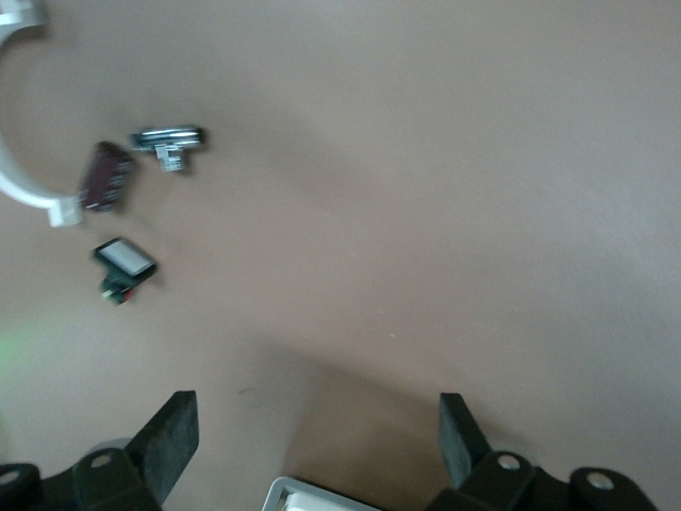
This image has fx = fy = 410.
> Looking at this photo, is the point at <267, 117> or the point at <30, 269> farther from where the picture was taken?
the point at <30, 269>
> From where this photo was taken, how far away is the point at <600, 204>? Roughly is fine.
312 mm
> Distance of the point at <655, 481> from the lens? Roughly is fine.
379 mm
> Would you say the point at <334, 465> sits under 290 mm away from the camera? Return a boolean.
false
